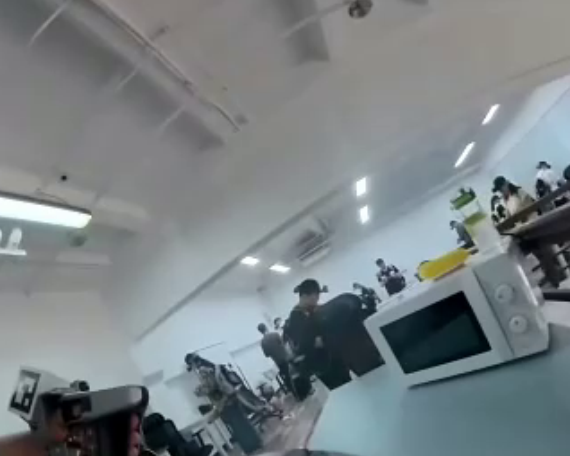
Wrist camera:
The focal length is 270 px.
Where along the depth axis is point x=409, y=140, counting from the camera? Point x=409, y=140 sits about 262.5 cm away.
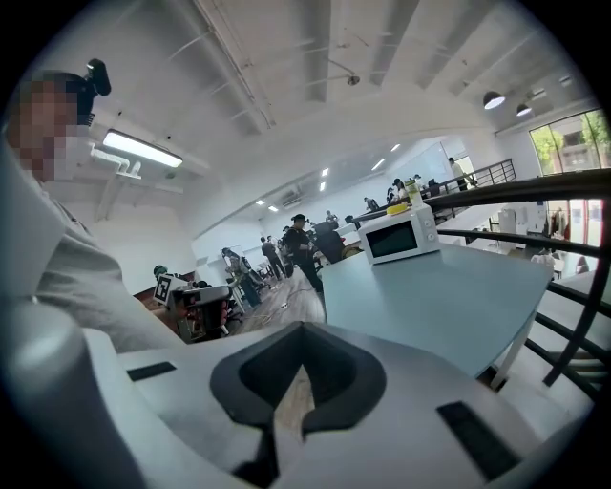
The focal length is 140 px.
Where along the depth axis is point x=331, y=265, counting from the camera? Point x=331, y=265 sits about 127.8 cm away.
